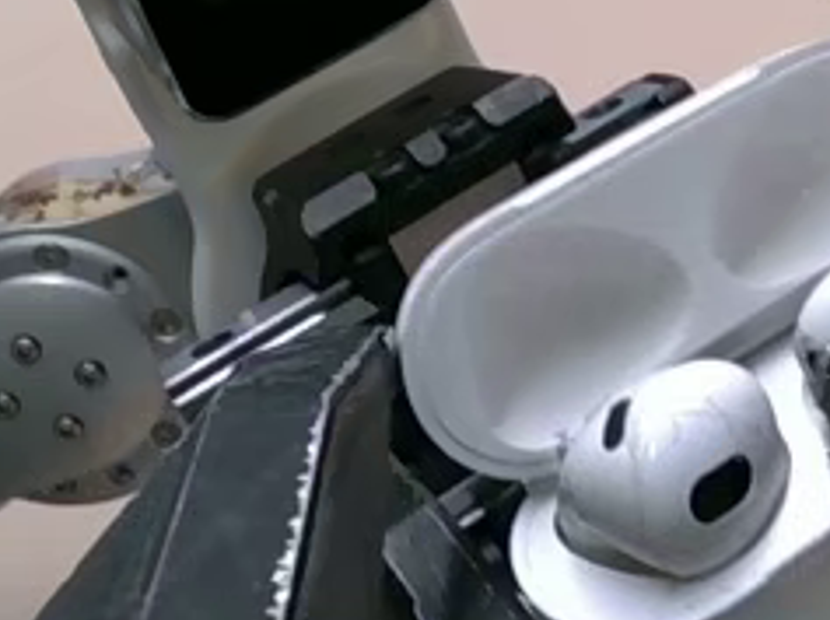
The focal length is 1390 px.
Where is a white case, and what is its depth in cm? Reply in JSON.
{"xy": [667, 250], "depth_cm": 12.1}
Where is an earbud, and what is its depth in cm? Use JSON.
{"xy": [677, 474], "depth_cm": 10.7}
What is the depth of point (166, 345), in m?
0.248
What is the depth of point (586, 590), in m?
0.115
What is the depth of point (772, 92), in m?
0.122
